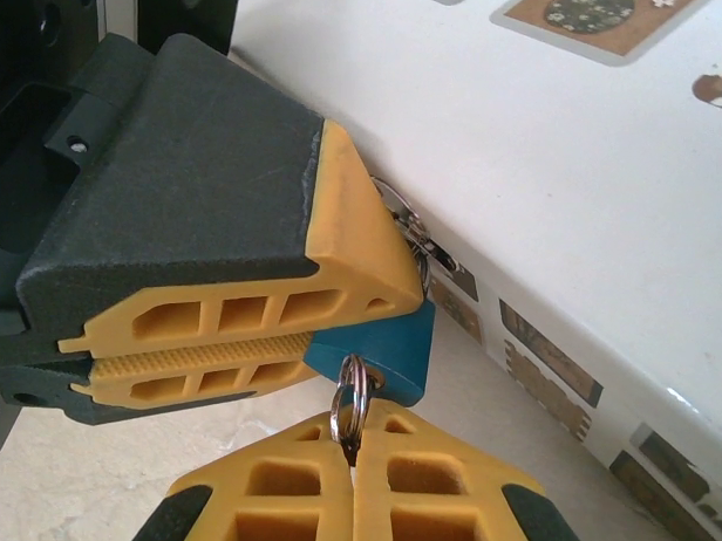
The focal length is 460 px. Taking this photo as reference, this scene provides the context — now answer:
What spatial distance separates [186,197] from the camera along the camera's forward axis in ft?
0.211

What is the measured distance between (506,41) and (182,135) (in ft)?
0.277

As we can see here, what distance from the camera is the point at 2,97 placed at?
68 mm

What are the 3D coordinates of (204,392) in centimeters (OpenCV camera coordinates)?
(-3.3, 2.5, 9.6)

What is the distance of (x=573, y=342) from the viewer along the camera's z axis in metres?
0.085

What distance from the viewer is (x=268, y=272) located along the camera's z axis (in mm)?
67

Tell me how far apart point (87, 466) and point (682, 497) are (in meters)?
0.221

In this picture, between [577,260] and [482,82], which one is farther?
[482,82]

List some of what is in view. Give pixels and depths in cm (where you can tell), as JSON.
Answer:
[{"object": "blue padlock", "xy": [387, 343], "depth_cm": 9.2}, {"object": "small metal ring", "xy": [351, 408]}, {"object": "white box", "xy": [639, 187], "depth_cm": 8.5}]

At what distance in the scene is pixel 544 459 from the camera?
0.475 feet

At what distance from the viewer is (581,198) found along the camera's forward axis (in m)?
0.088

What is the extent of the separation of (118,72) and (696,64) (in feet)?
0.366

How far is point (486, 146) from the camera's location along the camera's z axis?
10.0cm

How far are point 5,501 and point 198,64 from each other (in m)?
0.234

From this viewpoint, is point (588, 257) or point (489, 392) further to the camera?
point (489, 392)

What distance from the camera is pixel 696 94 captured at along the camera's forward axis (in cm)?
9.0

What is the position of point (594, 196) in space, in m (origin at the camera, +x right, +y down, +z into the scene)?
(0.044, -0.014, 0.088)

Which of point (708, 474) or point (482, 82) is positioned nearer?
point (708, 474)
